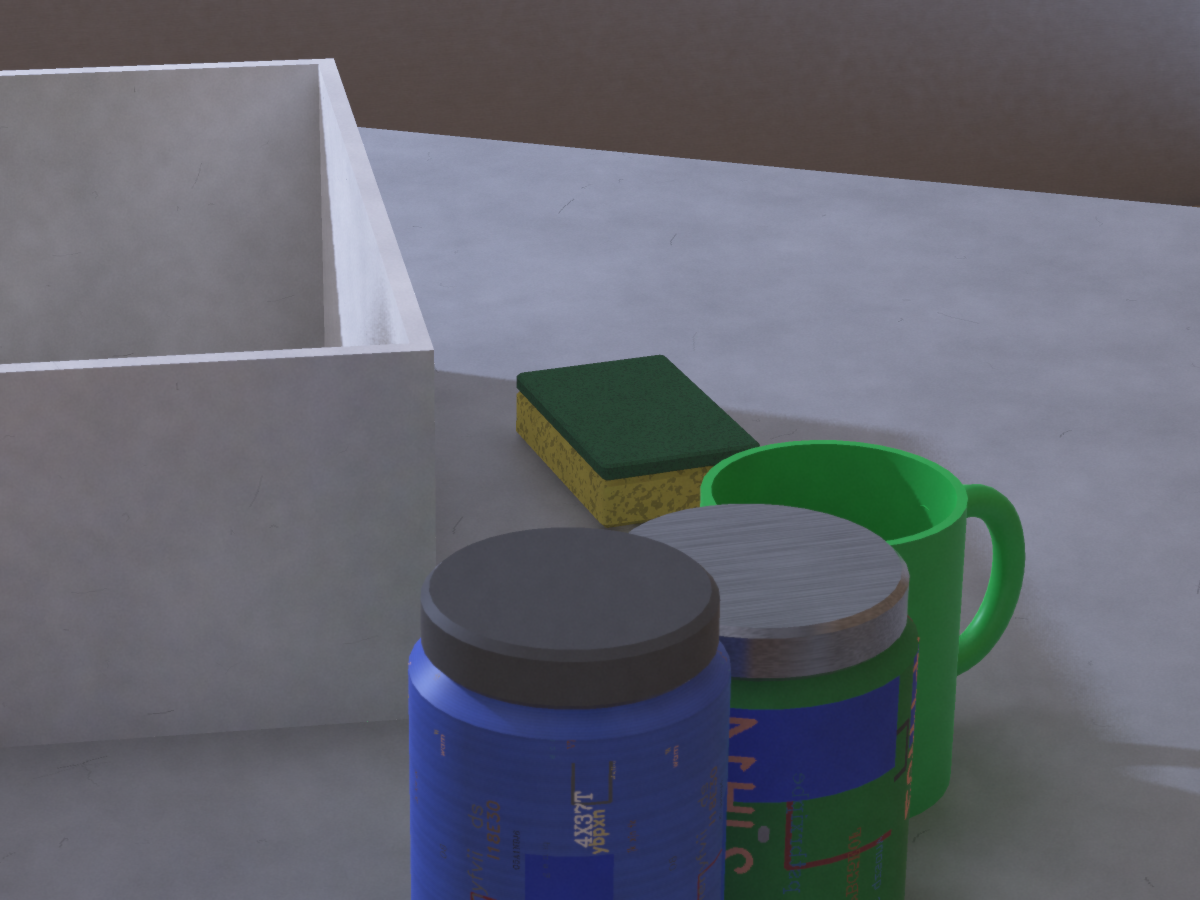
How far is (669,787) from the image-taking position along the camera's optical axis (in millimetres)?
737

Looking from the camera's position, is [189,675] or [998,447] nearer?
[189,675]

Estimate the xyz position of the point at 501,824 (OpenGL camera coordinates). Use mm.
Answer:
(-22, -85, -736)

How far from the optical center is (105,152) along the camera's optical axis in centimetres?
120.5

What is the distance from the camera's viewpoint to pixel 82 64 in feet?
12.516

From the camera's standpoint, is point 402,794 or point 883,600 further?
point 402,794

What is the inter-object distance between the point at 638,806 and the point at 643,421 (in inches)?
16.43

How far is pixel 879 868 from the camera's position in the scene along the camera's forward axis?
846mm

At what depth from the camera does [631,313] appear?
130.8cm

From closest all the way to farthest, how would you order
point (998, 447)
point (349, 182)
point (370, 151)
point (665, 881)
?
point (665, 881)
point (349, 182)
point (998, 447)
point (370, 151)

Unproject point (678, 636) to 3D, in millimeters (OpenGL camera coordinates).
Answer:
(18, -42, -729)

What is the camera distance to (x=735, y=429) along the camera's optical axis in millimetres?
1136

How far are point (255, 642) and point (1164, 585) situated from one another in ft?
1.022

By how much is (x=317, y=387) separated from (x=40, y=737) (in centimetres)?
13.7

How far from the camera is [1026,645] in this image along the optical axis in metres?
1.038

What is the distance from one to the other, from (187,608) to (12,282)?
0.298 metres

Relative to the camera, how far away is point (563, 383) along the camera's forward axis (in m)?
1.173
